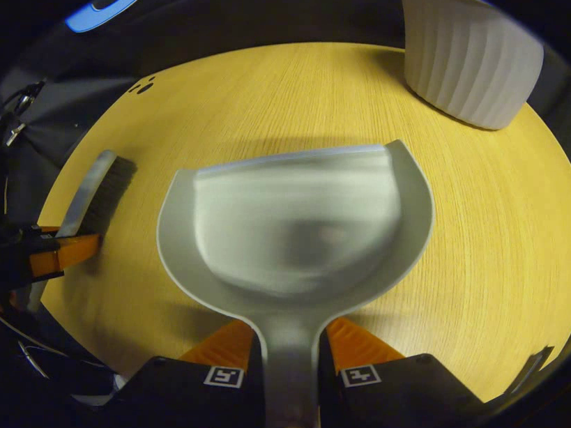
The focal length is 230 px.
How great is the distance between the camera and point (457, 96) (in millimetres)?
160

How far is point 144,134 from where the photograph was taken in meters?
0.308

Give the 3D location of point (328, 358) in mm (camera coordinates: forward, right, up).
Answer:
(85, 20, -79)

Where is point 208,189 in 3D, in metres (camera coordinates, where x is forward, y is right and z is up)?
(0.203, -0.074, 0.026)

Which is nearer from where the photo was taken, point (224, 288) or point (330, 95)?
point (224, 288)

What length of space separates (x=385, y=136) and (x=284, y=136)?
0.357ft

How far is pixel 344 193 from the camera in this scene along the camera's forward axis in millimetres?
168

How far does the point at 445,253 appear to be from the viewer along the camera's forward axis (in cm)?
15.0

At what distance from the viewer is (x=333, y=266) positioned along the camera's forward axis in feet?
0.529

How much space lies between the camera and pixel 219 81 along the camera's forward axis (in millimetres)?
340

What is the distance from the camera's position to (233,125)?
26.0 cm

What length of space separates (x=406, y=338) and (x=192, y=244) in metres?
0.207

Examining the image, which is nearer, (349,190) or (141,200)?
(349,190)

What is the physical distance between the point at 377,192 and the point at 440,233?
0.074 m

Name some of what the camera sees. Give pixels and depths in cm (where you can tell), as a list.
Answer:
- desktop (504, 237)
- broom (96, 192)
- grey dustpan (295, 230): 16.6 cm
- white ribbed garbage bin (469, 63)

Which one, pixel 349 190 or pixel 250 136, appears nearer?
pixel 349 190

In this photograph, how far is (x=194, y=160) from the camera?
0.246m

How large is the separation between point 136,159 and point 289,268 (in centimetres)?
29.5
